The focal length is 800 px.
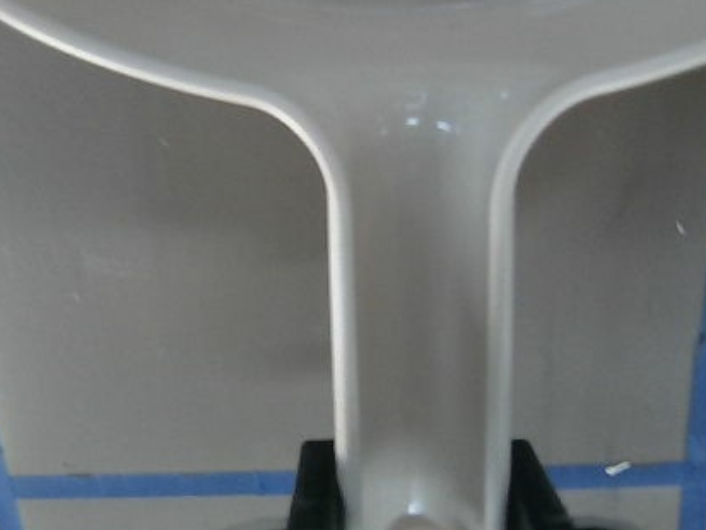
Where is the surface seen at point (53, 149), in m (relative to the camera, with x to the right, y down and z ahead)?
(-0.086, -0.033, 0.232)

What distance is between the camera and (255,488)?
0.267m

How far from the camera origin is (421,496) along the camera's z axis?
0.153 meters

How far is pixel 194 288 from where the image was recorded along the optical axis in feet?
0.801

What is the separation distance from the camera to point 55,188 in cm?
23.6

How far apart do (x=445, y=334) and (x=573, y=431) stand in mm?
123

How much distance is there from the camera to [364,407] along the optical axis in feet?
0.494

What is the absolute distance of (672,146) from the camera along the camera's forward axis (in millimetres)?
223

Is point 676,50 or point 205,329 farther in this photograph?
point 205,329

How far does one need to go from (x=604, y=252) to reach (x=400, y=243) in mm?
106

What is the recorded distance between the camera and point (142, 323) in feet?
0.818

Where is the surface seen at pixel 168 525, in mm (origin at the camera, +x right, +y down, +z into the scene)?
(-64, 91, 274)

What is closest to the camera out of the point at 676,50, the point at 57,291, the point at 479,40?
the point at 676,50

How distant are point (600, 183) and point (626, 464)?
0.311 ft

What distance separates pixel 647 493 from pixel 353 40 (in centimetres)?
18.3

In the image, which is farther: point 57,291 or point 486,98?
point 57,291

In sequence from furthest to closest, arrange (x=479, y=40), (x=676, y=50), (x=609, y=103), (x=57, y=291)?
(x=57, y=291)
(x=609, y=103)
(x=479, y=40)
(x=676, y=50)

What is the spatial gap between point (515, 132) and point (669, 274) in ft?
0.398

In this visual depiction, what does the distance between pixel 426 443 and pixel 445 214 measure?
0.044 metres

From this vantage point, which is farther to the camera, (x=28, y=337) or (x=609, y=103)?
(x=28, y=337)

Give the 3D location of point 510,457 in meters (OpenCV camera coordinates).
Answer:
(0.029, 0.035, 0.144)

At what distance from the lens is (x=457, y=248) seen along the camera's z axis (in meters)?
0.148

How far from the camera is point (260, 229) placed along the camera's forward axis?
0.777 feet
